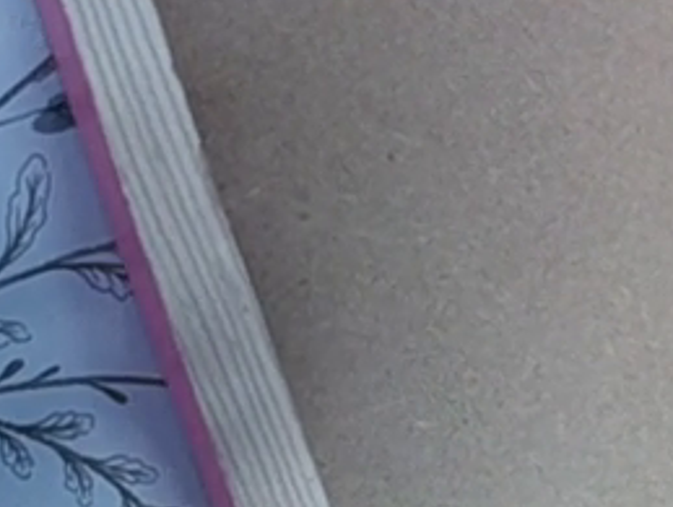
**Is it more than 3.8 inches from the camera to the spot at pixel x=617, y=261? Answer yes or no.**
Yes.

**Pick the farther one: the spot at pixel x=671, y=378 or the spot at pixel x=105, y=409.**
spot at pixel x=671, y=378

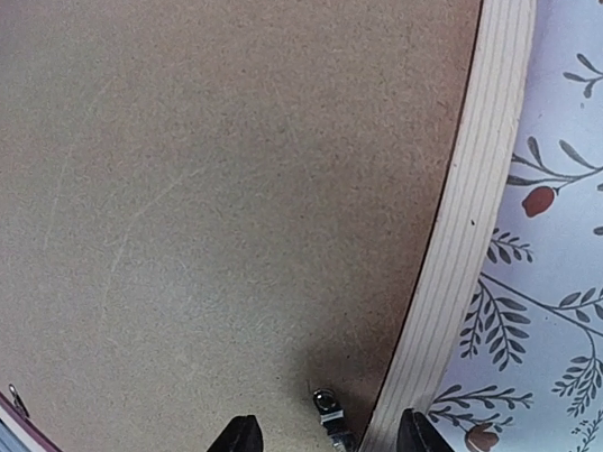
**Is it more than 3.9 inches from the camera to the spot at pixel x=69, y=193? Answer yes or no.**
Yes.

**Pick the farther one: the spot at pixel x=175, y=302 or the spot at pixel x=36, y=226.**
spot at pixel x=36, y=226

